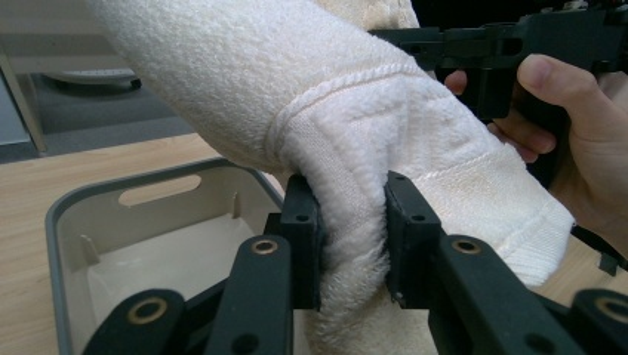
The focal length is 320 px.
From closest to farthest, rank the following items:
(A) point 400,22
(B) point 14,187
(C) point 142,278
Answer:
(A) point 400,22 < (C) point 142,278 < (B) point 14,187

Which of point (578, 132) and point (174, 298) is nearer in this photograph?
point (174, 298)

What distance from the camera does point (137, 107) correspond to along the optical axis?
1622 mm

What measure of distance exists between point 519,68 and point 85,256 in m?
0.392

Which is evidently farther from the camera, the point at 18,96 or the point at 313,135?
the point at 18,96

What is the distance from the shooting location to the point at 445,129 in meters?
0.131

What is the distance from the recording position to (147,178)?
1.087 feet

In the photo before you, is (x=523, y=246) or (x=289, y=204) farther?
(x=523, y=246)

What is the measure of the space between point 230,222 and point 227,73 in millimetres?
335

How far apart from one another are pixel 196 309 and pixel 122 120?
1.721 metres

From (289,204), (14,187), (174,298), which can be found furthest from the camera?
(14,187)

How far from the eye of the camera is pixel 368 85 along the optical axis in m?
0.106

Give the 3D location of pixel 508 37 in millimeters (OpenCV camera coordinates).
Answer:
(94, -68, 155)

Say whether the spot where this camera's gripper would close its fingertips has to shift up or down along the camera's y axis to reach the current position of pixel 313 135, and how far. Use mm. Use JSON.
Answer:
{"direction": "up", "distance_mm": 20}

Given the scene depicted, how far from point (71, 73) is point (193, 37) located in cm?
192.2

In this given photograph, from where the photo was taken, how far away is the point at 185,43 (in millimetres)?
94

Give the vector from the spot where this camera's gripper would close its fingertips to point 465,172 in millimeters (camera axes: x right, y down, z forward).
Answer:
(52, -10, 18)

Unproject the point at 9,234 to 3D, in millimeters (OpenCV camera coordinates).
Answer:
(-328, 61, 344)

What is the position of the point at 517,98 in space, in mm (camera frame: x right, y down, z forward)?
(130, -51, 204)

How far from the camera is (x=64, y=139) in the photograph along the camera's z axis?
1.336m

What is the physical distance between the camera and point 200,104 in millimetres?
100

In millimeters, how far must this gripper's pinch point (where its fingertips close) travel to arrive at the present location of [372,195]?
24

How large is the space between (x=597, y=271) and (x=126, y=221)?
0.631 meters

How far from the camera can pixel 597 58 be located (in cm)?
16.1

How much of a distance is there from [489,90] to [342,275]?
0.158 meters

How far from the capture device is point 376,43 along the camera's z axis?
0.396 ft

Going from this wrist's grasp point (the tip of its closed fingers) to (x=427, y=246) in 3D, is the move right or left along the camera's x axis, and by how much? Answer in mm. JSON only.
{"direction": "right", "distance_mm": 18}
